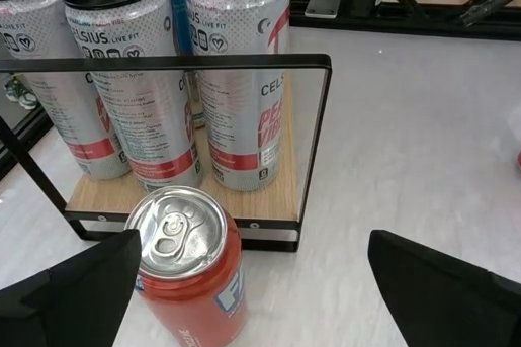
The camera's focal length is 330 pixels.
**Question:** If the gripper drifted off the red can at (191,276) and ended up over the silver can at (29,21), which way did it drift, left or right?
(1) right
(2) left
**Answer:** (2)

**Question:** A hand sweeping in sideways from the left side of the frame would come level with which one first, the silver can at (29,21) or the red can at (191,276)?
(1) the red can
(2) the silver can
**Answer:** (2)

